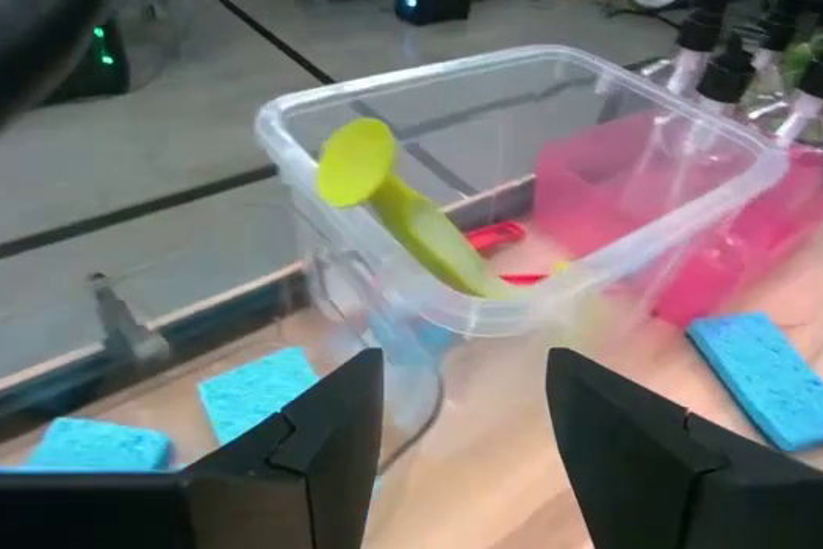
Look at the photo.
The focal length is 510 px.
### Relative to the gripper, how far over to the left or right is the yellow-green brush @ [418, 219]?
Should be 1.2 cm to the left.

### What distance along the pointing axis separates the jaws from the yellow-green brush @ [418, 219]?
7.9 cm forward.

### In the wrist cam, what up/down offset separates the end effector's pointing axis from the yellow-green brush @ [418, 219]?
I'd say 1.6 cm up.

